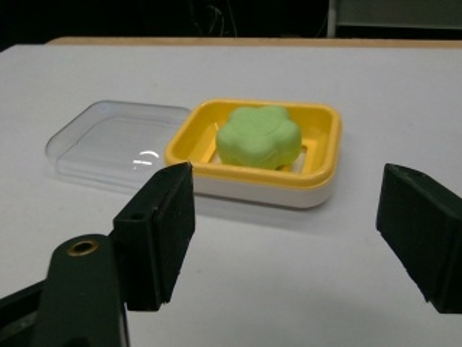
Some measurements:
Measured in real life, the longer item of the green flower-shaped soap seen at 259,140 and the yellow soap dish seen at 295,185 is the yellow soap dish.
Which way the yellow soap dish seen at 295,185 moves to reach the lid seen at 106,149, left or right in the image: left.
The side of the image the green flower-shaped soap seen at 259,140 must move toward to reach the lid seen at 106,149 is the left.
toward the lid seen at 106,149, the camera-relative depth direction for the yellow soap dish seen at 295,185: farther
